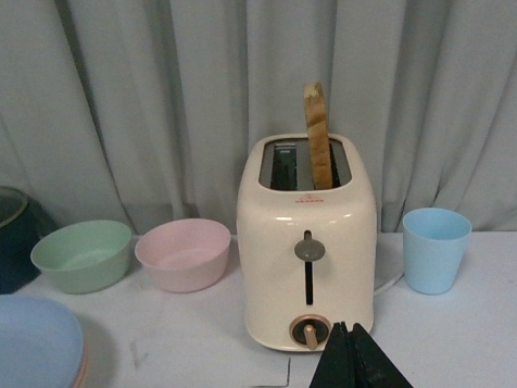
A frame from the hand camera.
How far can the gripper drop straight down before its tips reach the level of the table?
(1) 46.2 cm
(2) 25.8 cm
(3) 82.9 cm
(2)
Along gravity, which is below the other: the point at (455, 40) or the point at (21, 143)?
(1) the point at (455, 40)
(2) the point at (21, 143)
(2)
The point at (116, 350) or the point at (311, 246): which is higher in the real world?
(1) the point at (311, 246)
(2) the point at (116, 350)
(1)
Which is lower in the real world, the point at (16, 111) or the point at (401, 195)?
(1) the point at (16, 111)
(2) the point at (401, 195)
(2)
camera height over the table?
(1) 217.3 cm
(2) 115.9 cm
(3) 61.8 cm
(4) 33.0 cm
(4)
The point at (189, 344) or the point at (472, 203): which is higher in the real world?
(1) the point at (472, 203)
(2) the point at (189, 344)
(1)
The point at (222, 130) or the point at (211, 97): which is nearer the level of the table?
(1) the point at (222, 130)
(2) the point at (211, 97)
(1)
